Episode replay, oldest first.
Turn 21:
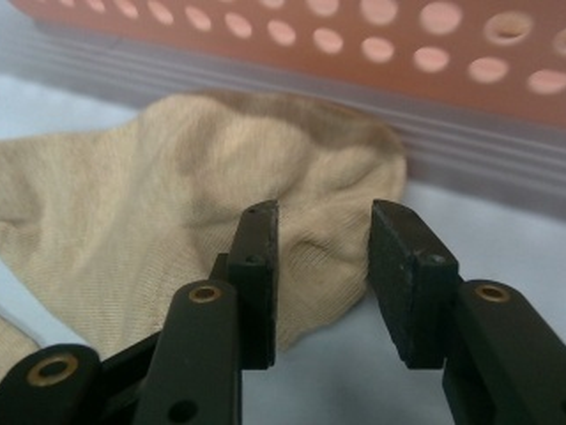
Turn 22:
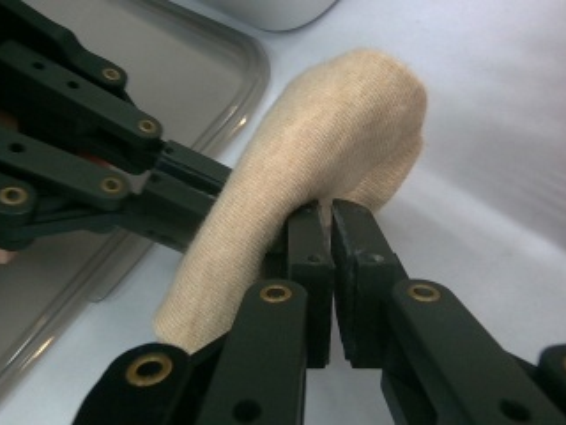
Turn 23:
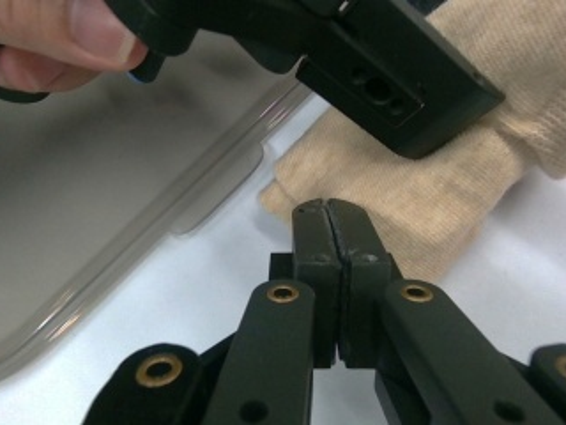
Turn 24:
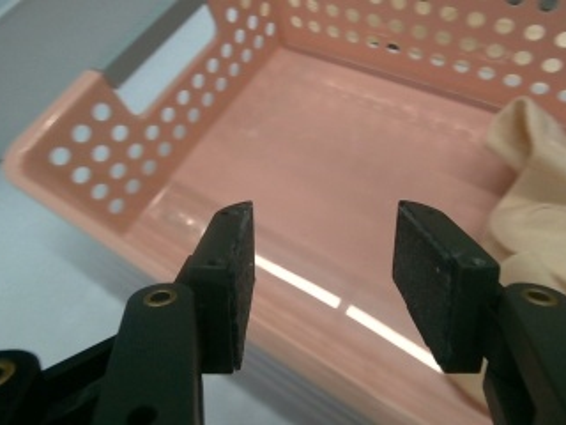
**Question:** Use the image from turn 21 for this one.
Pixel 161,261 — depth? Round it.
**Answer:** 11 cm

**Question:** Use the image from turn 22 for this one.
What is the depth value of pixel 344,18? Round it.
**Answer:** 19 cm

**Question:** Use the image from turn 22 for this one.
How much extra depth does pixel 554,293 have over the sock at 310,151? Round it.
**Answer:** 3 cm

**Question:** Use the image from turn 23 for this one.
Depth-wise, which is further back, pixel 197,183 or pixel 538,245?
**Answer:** pixel 197,183

